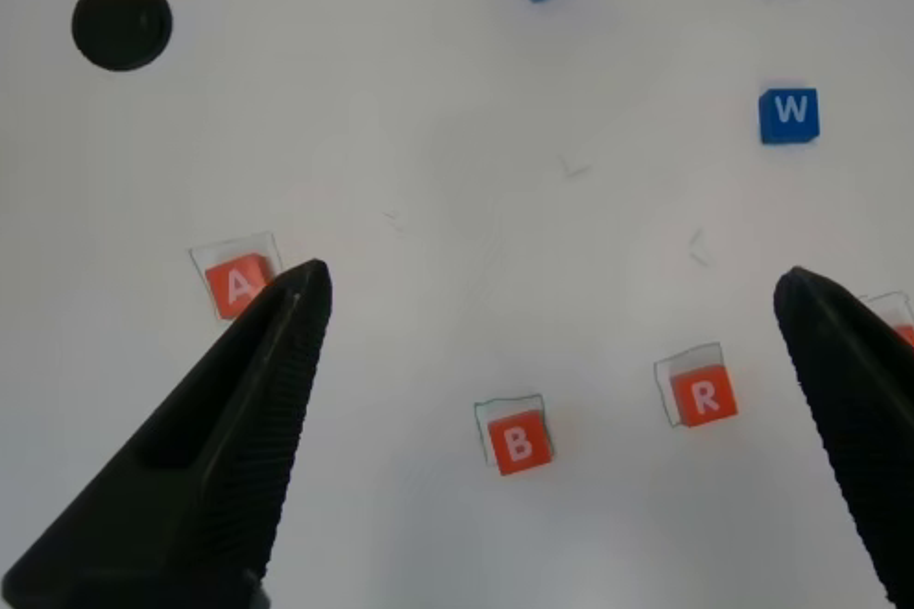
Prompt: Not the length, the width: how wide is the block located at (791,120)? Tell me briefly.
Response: I'd say 1.4 inches.

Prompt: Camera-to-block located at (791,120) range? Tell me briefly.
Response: It's about 13.8 inches away.

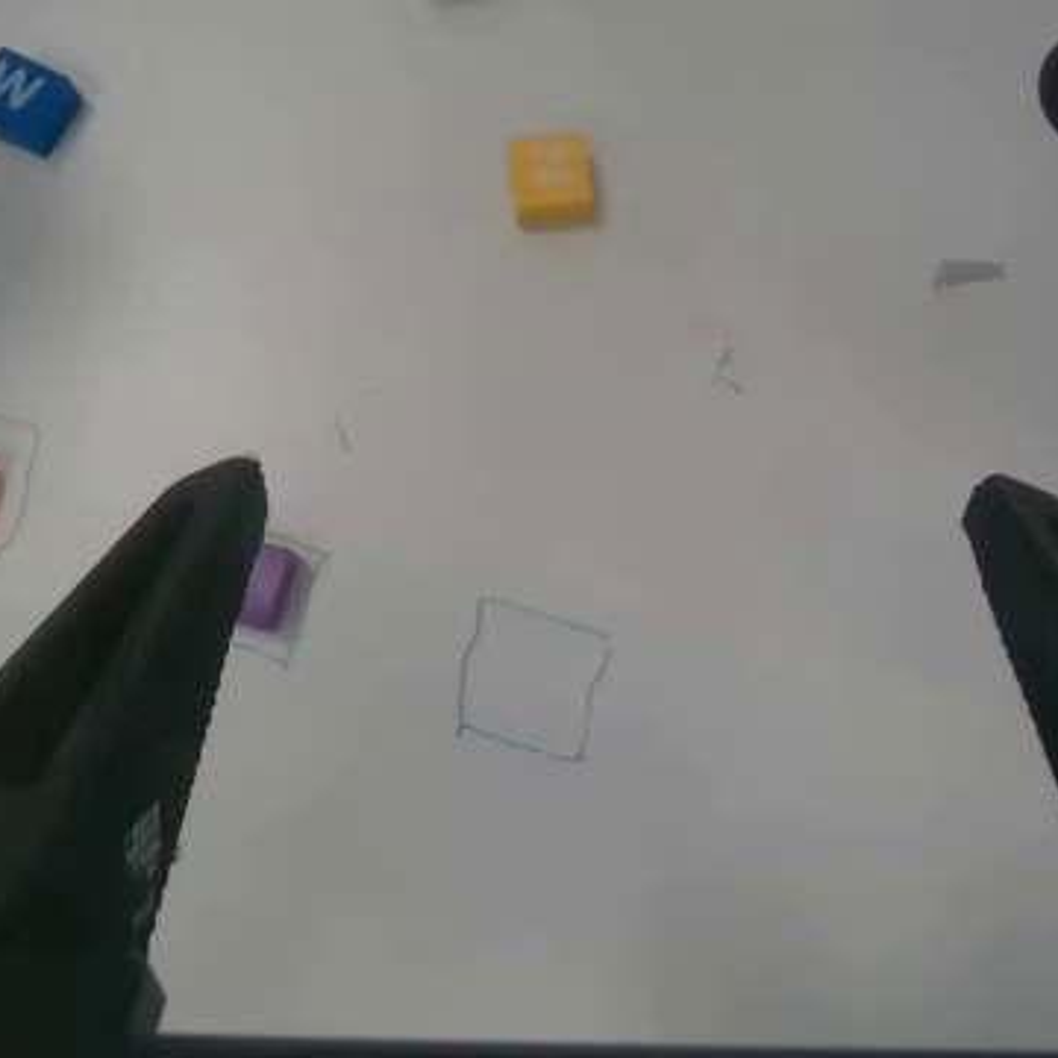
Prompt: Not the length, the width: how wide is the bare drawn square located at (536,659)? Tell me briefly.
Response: I'd say 1.8 inches.

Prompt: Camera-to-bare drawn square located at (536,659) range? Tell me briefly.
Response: It's about 13.7 inches away.

